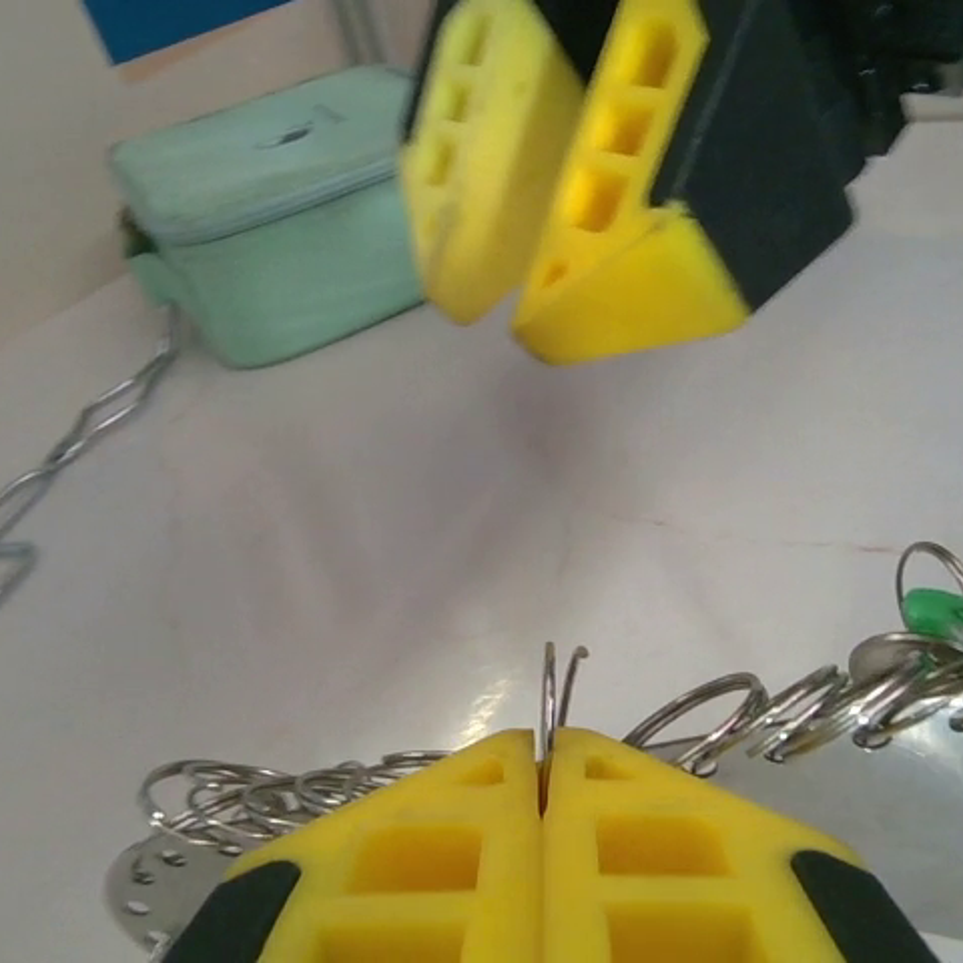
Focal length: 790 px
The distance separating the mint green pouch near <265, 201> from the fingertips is 38 centimeters.
